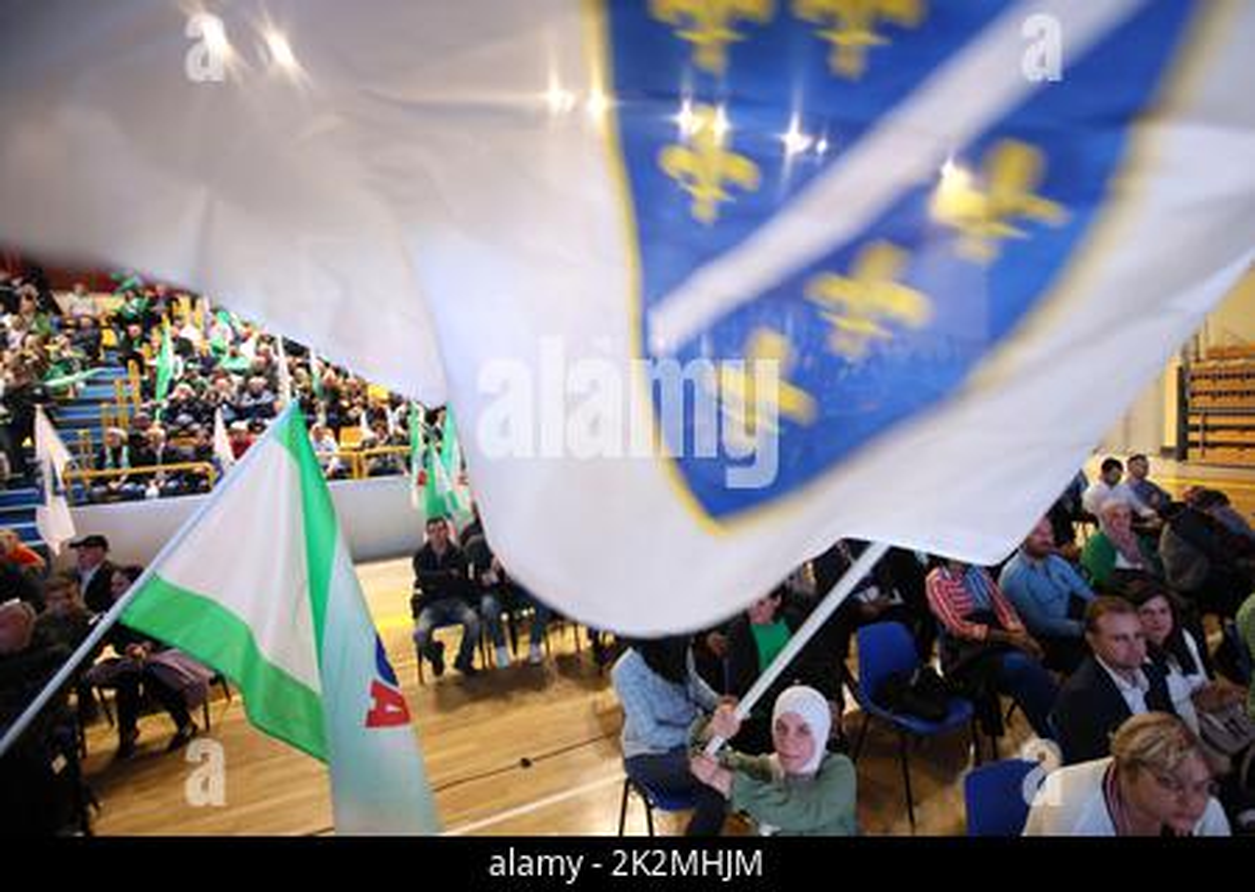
Judging from the image, how far is the green and white flag at 291,631 from the point at 1248,756? Report lengths in m. Format: JSON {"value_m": 3.62}
What's the depth of the green and white flag at 291,631 in this frame? Report lengths in m. Format: JSON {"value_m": 2.56}
I'd like the distance from the camera to the point at 327,232. Report lengths in m. Format: JSON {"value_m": 2.01}
Estimate the distance between the camera and the point at 754,294. Report lengths in m. Format: JSON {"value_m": 2.05}
